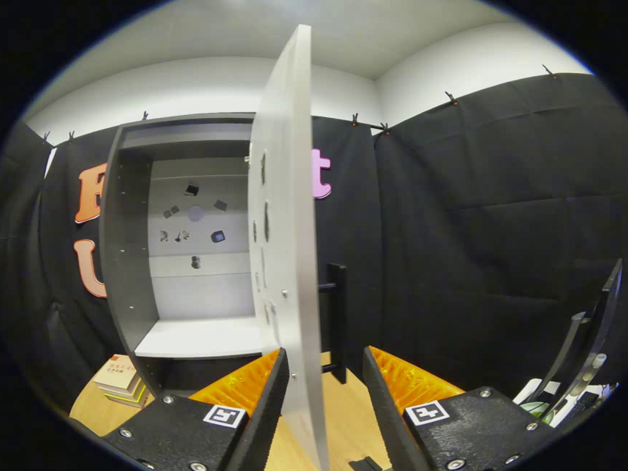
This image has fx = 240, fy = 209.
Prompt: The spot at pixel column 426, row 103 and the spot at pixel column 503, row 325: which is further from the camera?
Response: Measured from the camera, the farther of the spot at pixel column 426, row 103 and the spot at pixel column 503, row 325 is the spot at pixel column 426, row 103.

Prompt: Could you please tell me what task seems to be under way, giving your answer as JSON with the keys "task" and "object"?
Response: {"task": "opening or closing a door", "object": "cabinet"}

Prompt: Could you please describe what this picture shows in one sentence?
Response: A fisheye view from a robot gripper with orange fingers shows an open grey and white cabinet with its door swung outward, in front of black curtains with colourful letters hung on them.

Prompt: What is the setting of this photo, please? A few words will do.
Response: An indoor space with black curtains

